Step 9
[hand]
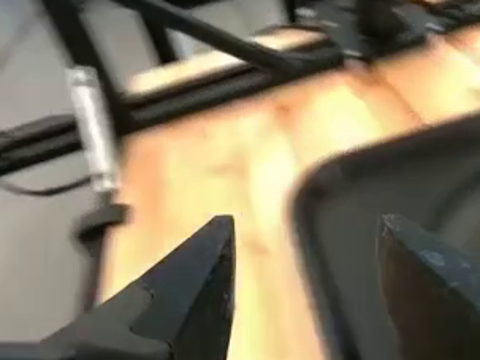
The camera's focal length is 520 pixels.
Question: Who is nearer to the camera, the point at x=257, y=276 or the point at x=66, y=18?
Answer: The point at x=257, y=276

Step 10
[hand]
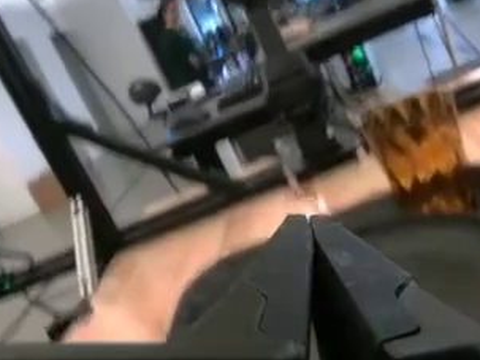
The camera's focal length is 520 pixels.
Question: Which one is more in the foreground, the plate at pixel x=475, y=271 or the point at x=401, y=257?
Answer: The plate at pixel x=475, y=271

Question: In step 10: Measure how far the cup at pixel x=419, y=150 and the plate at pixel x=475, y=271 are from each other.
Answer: 13.1 cm

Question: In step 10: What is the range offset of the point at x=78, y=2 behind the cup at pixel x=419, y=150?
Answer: 464.5 cm

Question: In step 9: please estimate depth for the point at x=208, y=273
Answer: 7.7 cm

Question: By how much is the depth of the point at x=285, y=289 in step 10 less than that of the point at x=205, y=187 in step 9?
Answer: 46.7 cm

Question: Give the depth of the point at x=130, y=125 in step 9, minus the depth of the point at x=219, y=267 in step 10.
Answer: 9.6 cm

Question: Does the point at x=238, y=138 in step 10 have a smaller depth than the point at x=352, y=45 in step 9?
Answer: No

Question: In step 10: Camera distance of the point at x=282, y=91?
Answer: 72.5 cm

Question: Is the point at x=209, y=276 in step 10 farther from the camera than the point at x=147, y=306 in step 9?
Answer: Yes

